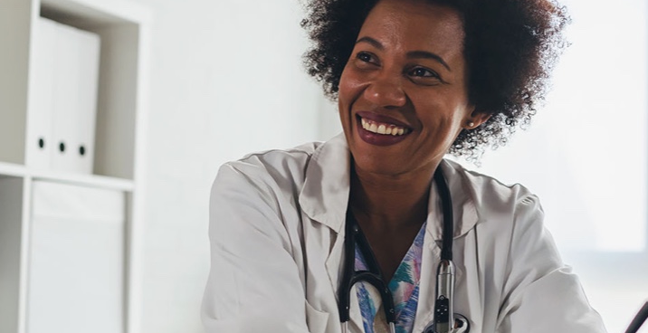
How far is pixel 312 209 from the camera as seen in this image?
5.87 ft

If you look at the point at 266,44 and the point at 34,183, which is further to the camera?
the point at 266,44

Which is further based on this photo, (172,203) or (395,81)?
(172,203)

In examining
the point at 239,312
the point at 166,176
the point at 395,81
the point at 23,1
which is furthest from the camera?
the point at 166,176

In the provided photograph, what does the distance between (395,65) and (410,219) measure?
0.28 metres

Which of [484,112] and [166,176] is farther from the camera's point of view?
[166,176]

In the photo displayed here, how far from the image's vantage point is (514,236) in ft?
6.19

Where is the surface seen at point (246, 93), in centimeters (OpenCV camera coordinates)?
(-31, -29, 422)

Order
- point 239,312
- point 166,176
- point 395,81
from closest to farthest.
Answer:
point 239,312, point 395,81, point 166,176

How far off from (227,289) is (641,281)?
2789mm

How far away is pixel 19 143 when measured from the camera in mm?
2455

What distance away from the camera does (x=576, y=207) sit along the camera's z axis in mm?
4170

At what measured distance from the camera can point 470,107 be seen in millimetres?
2097

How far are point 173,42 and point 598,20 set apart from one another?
1.65m

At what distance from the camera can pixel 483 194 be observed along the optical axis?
195 centimetres

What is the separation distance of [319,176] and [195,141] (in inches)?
81.6

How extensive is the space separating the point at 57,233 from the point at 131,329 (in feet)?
1.24

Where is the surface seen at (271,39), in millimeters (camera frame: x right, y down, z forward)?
(-217, -520, 4387)

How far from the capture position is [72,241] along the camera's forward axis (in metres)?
2.60

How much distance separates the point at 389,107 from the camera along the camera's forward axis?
1.88 m

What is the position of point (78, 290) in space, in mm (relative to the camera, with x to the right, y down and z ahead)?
(-608, 308, 2616)

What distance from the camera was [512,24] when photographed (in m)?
2.11

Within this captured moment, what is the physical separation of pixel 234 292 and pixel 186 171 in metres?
2.27
